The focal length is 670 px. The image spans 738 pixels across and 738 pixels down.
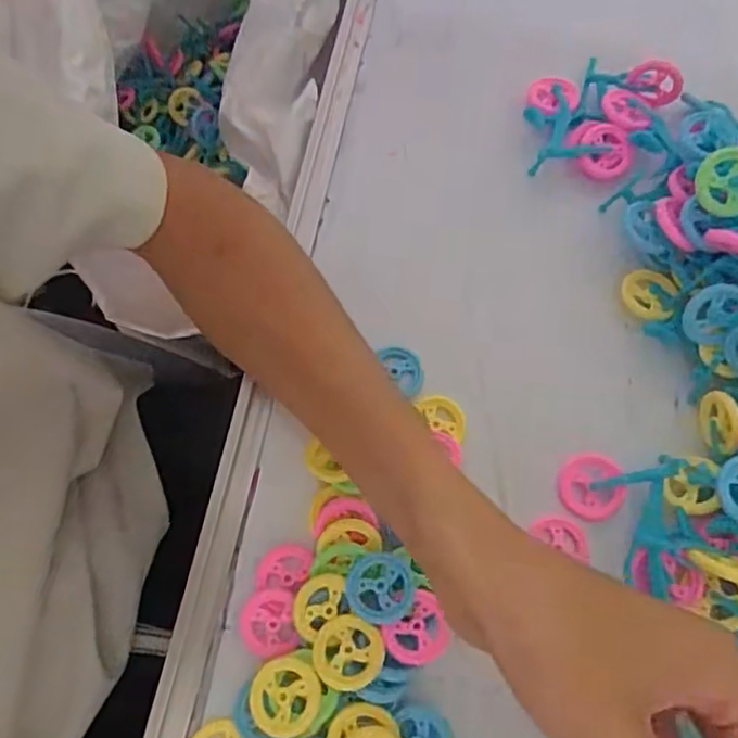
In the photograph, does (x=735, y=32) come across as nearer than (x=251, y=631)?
No

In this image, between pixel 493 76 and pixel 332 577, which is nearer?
pixel 332 577

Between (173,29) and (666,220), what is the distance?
1.539 feet

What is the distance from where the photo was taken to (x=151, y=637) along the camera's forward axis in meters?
0.42

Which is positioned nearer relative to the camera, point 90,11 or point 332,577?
point 332,577

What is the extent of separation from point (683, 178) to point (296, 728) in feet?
1.03

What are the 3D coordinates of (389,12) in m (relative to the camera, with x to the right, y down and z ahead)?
(0.013, -0.228, 0.431)

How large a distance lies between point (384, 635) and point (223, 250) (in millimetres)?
181

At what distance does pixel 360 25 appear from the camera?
42.4cm

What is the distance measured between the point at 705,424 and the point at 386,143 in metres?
0.23

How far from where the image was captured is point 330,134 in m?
0.39

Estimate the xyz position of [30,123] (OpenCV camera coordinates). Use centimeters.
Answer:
(-13.3, -9.7, 26.4)

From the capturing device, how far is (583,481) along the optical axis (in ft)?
1.04

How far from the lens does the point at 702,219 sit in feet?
1.04

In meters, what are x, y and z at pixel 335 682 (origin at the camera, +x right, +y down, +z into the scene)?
(-0.014, 0.128, 0.275)

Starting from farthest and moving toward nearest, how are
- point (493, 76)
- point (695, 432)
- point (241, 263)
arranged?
1. point (493, 76)
2. point (695, 432)
3. point (241, 263)

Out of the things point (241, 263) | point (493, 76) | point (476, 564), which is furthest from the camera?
point (493, 76)

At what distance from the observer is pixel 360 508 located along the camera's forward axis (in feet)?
1.02

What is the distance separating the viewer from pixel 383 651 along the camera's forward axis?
0.28 meters

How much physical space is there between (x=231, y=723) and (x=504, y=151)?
1.062 ft

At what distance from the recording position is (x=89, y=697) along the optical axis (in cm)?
37.1

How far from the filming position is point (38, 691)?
0.36 m

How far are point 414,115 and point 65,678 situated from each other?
377 millimetres
